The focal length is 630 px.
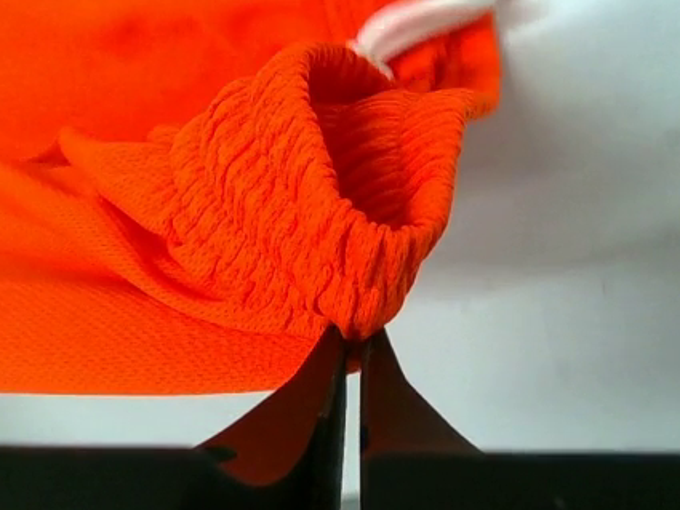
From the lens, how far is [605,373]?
272mm

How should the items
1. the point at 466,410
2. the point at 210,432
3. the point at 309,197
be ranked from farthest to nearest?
the point at 210,432 → the point at 466,410 → the point at 309,197

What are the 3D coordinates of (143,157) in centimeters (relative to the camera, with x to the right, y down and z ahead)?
(-5.1, -2.5, 16.7)

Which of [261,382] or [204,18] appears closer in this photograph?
[261,382]

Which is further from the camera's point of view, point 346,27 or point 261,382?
point 346,27

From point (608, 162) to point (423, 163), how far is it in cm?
12.4

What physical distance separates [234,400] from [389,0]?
243mm

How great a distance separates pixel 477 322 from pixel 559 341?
37 millimetres

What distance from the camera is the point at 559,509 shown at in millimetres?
31

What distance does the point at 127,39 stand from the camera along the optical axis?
27.4 cm

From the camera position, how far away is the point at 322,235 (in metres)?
0.137

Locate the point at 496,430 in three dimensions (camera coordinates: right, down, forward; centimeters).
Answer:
(7.9, 8.9, 30.9)

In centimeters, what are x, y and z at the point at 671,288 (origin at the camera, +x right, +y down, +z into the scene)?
(13.5, 1.4, 24.5)

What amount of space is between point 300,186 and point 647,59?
15.1cm

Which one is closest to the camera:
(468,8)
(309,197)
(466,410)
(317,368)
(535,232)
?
(317,368)

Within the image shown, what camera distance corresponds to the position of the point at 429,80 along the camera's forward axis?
8.98 inches

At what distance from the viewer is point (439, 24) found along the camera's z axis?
22.1cm

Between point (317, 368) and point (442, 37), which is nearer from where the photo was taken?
point (317, 368)

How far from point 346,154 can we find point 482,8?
10.6cm

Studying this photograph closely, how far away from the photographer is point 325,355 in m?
0.122

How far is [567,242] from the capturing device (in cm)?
25.5

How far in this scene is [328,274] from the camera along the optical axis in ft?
0.455

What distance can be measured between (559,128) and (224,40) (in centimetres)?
13.9
